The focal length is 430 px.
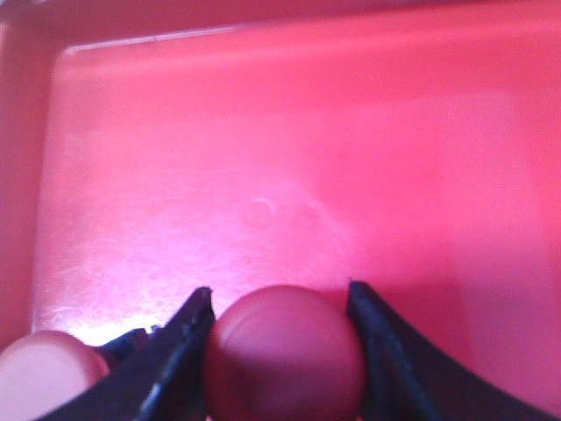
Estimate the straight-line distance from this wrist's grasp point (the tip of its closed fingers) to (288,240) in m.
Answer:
0.083

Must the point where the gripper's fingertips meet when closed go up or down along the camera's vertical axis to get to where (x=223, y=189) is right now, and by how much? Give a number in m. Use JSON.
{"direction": "up", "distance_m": 0.037}

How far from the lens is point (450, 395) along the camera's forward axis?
0.066m

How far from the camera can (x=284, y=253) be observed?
197mm

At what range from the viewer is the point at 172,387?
72 mm

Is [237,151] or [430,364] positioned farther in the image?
[237,151]

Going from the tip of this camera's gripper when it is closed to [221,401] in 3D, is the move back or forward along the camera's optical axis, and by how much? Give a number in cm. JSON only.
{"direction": "back", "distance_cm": 2.5}

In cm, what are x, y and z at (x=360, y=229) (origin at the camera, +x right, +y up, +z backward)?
(3.8, -1.3, -19.6)

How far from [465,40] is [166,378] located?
208 millimetres

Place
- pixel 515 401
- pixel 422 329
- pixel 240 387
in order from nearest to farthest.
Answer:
pixel 515 401
pixel 240 387
pixel 422 329

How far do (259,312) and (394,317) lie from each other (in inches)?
1.15

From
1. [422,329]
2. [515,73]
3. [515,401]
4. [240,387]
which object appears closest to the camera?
[515,401]

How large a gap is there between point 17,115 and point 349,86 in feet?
0.549

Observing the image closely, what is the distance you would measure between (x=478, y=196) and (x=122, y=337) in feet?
0.533

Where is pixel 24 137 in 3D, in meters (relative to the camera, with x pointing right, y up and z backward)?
(-0.128, 0.032, -0.221)

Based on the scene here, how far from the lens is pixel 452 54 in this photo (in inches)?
8.33

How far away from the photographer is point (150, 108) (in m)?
0.223

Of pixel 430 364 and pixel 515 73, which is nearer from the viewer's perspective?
pixel 430 364

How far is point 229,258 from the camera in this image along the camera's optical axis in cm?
20.0

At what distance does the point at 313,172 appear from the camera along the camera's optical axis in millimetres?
204

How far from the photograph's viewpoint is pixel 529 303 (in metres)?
0.182

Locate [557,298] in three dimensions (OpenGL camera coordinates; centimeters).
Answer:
(11.7, -4.1, -18.1)

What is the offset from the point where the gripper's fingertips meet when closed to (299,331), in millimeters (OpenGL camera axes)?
(2, 3, 22)

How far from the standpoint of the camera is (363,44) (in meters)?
0.218

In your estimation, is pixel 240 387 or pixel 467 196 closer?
pixel 240 387

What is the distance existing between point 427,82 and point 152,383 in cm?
18.7

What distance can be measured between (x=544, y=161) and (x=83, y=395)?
0.666ft
